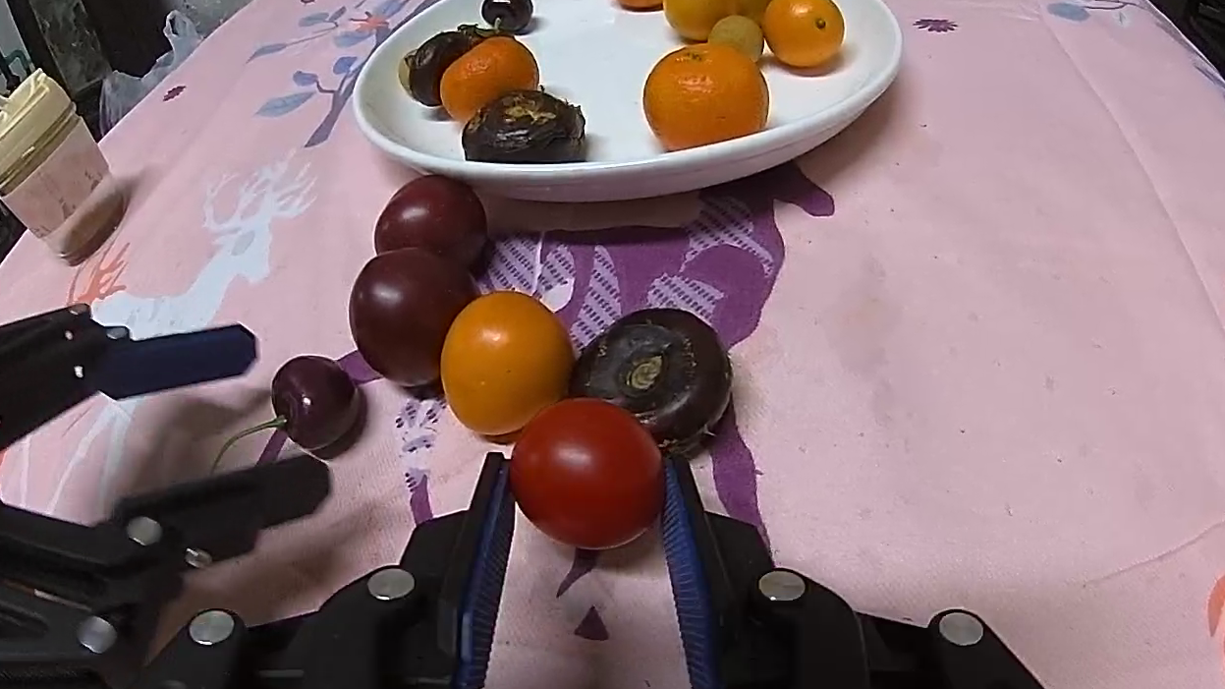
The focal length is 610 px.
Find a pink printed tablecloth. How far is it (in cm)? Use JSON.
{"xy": [1028, 279], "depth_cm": 16.0}
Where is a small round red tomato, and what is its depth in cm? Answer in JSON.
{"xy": [587, 473], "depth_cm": 10.7}
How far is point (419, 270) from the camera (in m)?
0.167
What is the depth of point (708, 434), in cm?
15.5
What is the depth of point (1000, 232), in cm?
17.4
